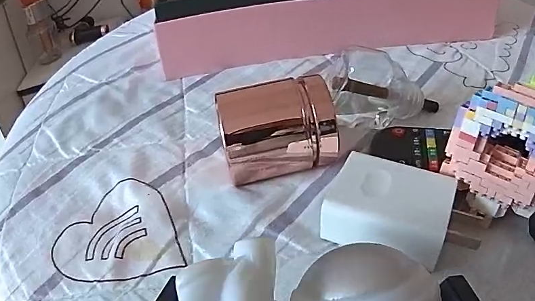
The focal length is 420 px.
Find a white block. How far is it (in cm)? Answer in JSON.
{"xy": [397, 205], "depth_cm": 16.1}
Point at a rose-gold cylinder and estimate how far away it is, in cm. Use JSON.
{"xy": [280, 129], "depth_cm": 18.4}
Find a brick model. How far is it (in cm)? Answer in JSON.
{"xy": [502, 116], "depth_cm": 15.6}
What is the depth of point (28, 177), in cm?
20.7
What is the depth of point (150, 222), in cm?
18.0
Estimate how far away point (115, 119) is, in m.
0.25
